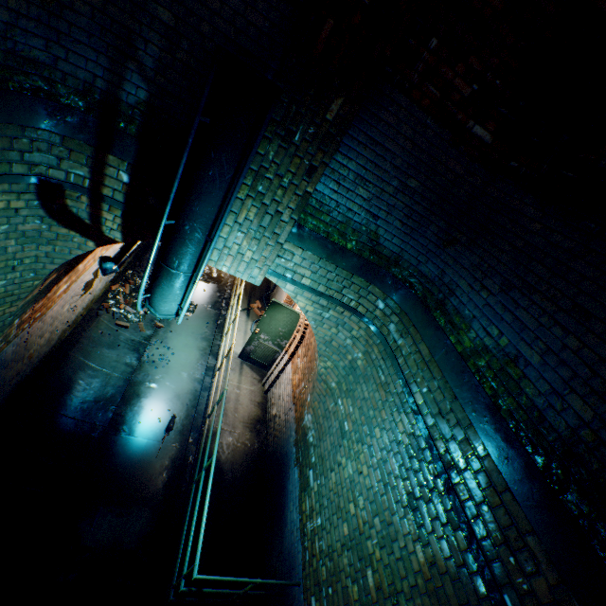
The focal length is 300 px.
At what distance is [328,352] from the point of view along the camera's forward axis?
4902 mm

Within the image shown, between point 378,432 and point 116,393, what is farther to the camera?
point 116,393

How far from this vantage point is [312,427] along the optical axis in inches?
201

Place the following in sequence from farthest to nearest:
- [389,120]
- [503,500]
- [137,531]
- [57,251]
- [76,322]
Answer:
[76,322] → [137,531] → [57,251] → [389,120] → [503,500]

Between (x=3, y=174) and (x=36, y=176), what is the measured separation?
0.86 ft

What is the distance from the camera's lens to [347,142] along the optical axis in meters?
3.23

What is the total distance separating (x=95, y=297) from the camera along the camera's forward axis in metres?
7.30

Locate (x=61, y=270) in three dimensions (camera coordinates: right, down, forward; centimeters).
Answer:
(-362, -49, 453)

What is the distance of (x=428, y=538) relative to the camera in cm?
271

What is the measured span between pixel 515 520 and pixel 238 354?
6885 millimetres

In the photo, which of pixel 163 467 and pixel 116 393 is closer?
pixel 163 467

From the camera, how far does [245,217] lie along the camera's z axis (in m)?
3.51

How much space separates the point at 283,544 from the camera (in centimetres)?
462

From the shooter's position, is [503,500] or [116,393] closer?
[503,500]

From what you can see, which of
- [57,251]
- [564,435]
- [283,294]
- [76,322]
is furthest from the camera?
[283,294]

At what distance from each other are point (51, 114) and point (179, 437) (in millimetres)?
6247

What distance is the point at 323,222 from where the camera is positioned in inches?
147

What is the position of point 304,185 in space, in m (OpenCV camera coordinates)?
(0.02, -1.30, 3.34)

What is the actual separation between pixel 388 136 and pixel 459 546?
12.6 feet

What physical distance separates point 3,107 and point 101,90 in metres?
0.77

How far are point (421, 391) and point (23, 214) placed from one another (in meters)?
4.65

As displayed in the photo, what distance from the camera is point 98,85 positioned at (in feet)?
9.13

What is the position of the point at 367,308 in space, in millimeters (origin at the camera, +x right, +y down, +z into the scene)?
(944, 76, 4410)
